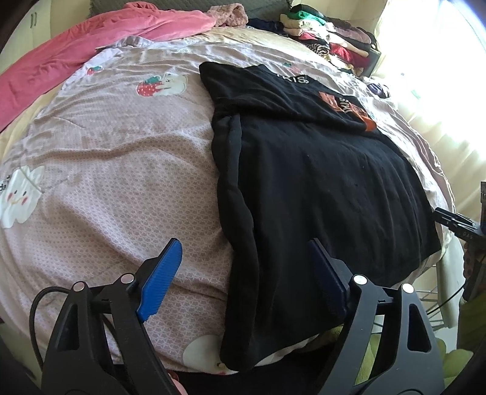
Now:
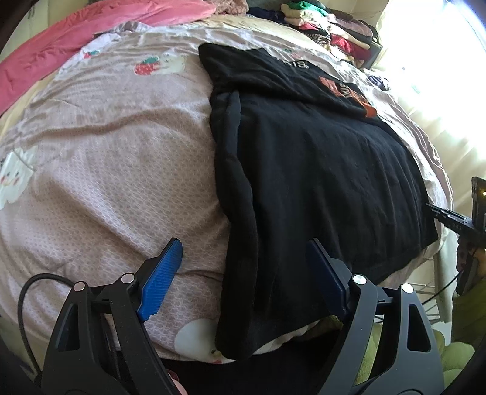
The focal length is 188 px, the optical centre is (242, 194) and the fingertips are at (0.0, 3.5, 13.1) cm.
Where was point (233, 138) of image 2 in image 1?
[234, 166]
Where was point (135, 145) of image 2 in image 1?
[140, 173]
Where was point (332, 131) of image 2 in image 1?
[332, 151]
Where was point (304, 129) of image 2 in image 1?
[304, 151]
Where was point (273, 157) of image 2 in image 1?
[273, 183]
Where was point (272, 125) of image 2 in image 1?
[272, 149]
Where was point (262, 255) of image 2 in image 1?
[262, 277]
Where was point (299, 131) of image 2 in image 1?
[298, 154]
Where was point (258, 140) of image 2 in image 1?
[259, 166]
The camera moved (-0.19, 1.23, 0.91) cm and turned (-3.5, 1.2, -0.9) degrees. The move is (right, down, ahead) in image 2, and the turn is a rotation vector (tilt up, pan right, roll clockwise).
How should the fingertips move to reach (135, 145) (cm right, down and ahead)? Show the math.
Same point in image 1: (140, 173)
Lens distortion: too large to triangulate
Estimated depth ≈ 13.9 cm
Right of the camera ≈ -9.3 cm
Down from the camera ≈ -4.2 cm
Offset = (right, down, depth) − fingertips = (-9.3, -4.2, 13.9) − (0.0, 3.5, 13.1) = (-9.3, -7.7, 0.8) cm
Would closing now pinch that exact spot? no
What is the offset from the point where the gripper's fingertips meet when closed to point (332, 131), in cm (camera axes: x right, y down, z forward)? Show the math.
Same point in image 1: (332, 151)
Lens distortion: too large to triangulate
Estimated depth ≈ 21.1 cm
Right of the camera ≈ 11.5 cm
Down from the camera ≈ -8.0 cm
Offset = (right, down, depth) − fingertips = (11.5, -8.0, 21.1) − (0.0, 3.5, 13.1) = (11.5, -11.5, 8.0) cm
Would closing now pinch that exact spot? no
